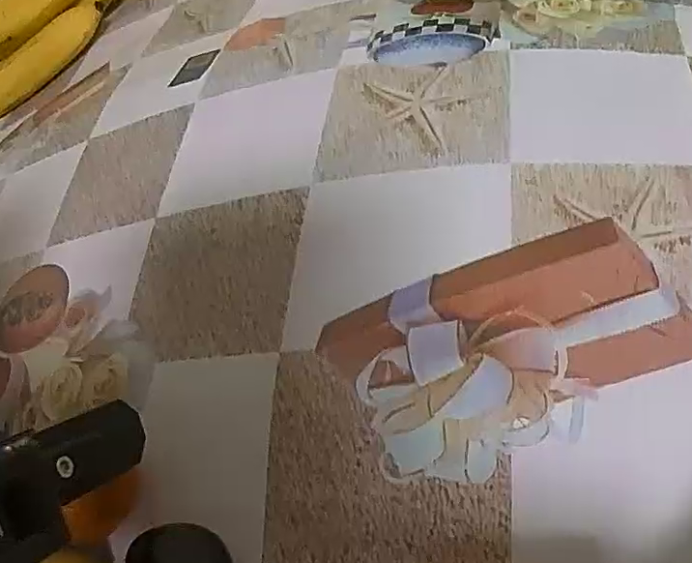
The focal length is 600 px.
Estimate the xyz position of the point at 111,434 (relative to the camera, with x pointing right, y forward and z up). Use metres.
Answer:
(-0.065, 0.148, -0.036)

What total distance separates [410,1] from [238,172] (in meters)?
0.11

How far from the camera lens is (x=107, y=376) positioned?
19.5cm

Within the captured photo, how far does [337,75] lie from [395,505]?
0.551 ft

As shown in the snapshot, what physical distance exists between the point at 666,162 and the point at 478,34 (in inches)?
3.79

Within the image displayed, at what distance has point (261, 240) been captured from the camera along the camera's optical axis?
0.20 metres

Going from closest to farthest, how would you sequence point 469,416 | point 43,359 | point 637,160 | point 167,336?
point 469,416, point 637,160, point 167,336, point 43,359

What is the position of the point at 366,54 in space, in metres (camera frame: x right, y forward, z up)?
(0.004, 0.234, 0.094)

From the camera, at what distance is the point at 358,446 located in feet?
0.49

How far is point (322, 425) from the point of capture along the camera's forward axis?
0.514 ft

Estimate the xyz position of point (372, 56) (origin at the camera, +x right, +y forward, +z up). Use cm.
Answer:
(0.6, 23.2, 9.3)

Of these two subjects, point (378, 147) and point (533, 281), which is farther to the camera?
point (378, 147)

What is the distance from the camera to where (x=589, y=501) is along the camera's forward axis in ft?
0.40

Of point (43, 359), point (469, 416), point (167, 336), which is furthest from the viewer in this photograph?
point (43, 359)

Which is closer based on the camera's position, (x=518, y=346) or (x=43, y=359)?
(x=518, y=346)

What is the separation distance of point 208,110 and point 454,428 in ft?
0.59

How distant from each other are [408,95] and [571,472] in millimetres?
146

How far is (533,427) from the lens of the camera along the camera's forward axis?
0.14 m

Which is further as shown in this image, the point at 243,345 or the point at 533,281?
the point at 243,345

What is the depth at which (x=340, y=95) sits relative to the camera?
0.736 ft

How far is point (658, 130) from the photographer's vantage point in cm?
17.2

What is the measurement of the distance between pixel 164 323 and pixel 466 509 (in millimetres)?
119

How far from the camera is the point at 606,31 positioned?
0.20 metres
